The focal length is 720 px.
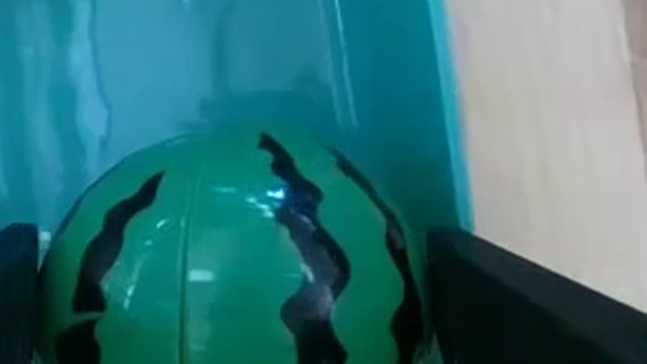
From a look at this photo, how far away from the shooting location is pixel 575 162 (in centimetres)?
15.8

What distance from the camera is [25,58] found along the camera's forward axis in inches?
5.70

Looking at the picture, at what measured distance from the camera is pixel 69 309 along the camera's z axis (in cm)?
8.9

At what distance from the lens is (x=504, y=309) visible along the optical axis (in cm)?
9.2

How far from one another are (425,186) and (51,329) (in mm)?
67

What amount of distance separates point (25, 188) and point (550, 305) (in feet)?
0.352

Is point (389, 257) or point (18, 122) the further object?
point (18, 122)

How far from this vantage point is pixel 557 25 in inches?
6.18

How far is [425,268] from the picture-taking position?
0.115 m

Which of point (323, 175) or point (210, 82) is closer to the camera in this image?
point (323, 175)

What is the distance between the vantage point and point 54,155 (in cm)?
14.6

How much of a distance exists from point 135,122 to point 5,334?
75 millimetres

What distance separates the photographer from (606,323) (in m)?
0.082

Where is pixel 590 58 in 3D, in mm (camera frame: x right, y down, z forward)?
(53, -26, 158)

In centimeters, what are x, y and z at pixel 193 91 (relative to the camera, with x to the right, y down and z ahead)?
(-2.8, -1.9, 14.9)

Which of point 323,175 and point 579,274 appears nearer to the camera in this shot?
point 323,175

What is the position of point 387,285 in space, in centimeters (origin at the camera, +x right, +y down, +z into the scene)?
(0.8, 1.3, 9.6)

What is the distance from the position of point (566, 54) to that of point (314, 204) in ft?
0.282

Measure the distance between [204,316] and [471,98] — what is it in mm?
90

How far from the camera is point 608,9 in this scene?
15.8 centimetres
